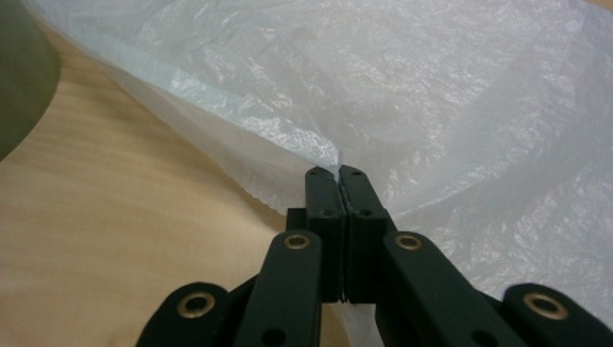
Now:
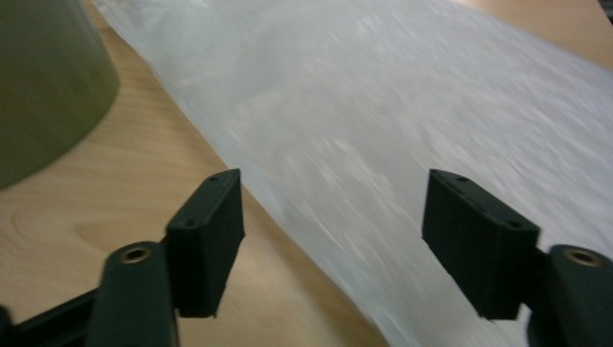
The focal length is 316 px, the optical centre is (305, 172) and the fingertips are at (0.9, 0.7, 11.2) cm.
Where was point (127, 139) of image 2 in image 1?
[63, 161]
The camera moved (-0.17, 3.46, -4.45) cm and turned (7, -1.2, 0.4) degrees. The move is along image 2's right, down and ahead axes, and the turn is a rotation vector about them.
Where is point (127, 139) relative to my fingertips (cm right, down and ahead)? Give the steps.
Same point in image 1: (63, 161)
Lens distortion: small
Without the rotation = (63, 161) rotated by (-7, 1.2, -0.4) degrees = (73, 201)
Disparity in y = 201 - 139 = 62 px
Pixels from centre = 201 - 172 = 29 px
Depth = (focal length × move down - pixels from centre × move ahead) / disparity = (316 × 3.46 - 29 × (-4.45)) / 62 = (1093.36 - (-129.05)) / 62 = 1222.41 / 62 = 19.7 cm
Right of the camera = (x - centre x) × depth / focal length = (127 - 305) × 19.7 / 316 = -11.1 cm
Down from the camera = (y - centre y) × depth / focal length = (139 - 172) × 19.7 / 316 = -2.1 cm
Offset = (right, down, depth) - fingertips = (-11.1, -2.1, 19.7) - (0.9, 0.7, 11.2) = (-12.0, -2.8, 8.5) cm
Would closing now pinch that exact spot? no
